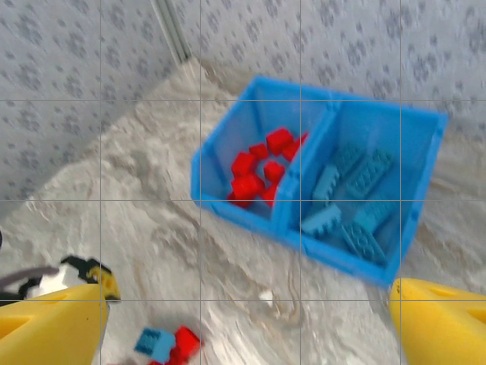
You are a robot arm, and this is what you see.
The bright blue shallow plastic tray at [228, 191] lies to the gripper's left.
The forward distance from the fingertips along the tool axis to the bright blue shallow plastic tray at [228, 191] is 40.2 cm.
